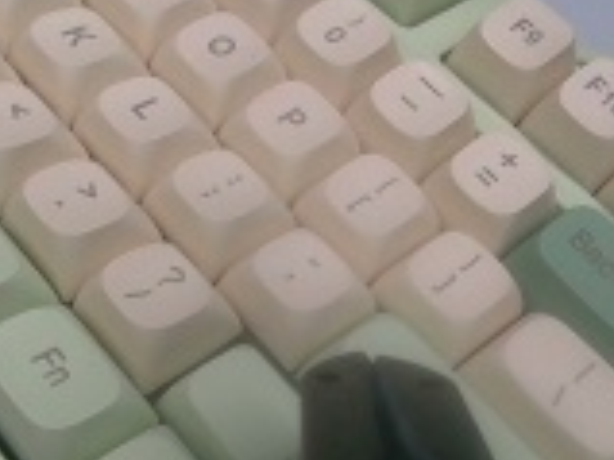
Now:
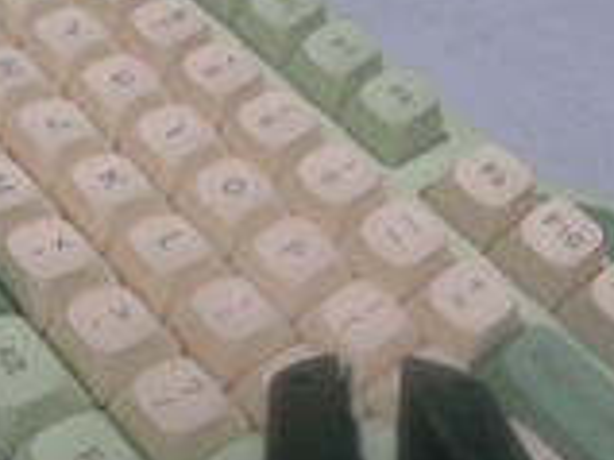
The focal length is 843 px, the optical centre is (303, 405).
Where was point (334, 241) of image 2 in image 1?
[339, 109]
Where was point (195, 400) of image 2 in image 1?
[175, 290]
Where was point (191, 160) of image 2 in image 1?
[172, 15]
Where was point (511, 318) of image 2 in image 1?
[547, 199]
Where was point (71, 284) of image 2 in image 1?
[29, 157]
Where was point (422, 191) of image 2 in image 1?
[443, 54]
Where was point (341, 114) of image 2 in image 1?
out of view
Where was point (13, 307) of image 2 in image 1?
out of view
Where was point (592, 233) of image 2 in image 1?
out of view
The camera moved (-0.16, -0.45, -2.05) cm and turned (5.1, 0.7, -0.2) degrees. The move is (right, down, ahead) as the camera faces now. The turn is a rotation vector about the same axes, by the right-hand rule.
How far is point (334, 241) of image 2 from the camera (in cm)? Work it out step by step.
Same point in image 1: (339, 109)
Lens distortion: small
Corrected for the turn = (339, 109) rotated by (-5.1, -0.7, 0.2) degrees = (329, 191)
Shift in y = 191 - 241 = -50 px
Pixels from centre = 191 - 405 = -214 px
Depth = (focal length * move down - pixels from centre * move ahead) / shift = (843 * (-0.45) - (-214) * (-2.05)) / (-50) = (-379.35 - 438.7) / (-50) = -818.05 / (-50) = 16.4 cm
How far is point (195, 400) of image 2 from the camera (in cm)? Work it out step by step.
Same point in image 1: (175, 290)
Lens distortion: small
Corrected for the turn = (175, 290) rotated by (-5.1, -0.7, 0.2) degrees = (166, 365)
Shift in y = 365 - 400 = -35 px
Pixels from centre = 365 - 405 = -40 px
Depth = (focal length * move down - pixels from centre * move ahead) / shift = (843 * (-0.45) - (-40) * (-2.05)) / (-35) = (-379.35 - 82) / (-35) = -461.35 / (-35) = 13.2 cm
